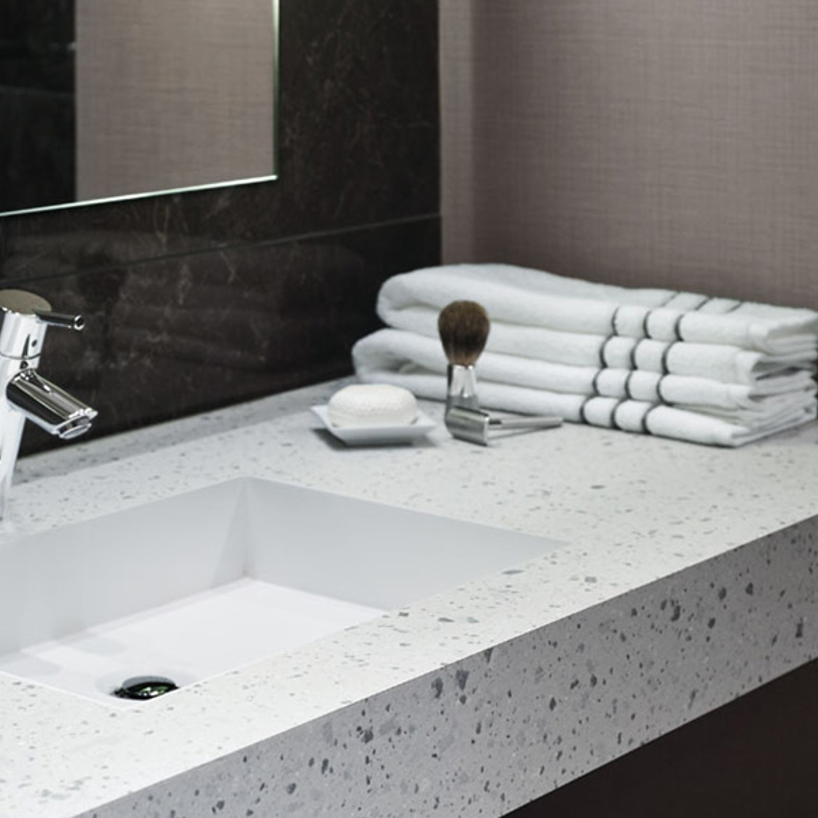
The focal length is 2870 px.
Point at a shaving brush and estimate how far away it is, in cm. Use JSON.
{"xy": [462, 349], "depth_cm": 260.8}
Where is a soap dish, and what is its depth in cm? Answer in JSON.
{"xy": [375, 431], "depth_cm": 257.8}
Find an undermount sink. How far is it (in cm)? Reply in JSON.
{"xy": [179, 588], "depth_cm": 247.5}
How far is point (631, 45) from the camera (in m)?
2.78
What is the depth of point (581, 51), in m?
2.83
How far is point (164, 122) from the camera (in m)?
2.61
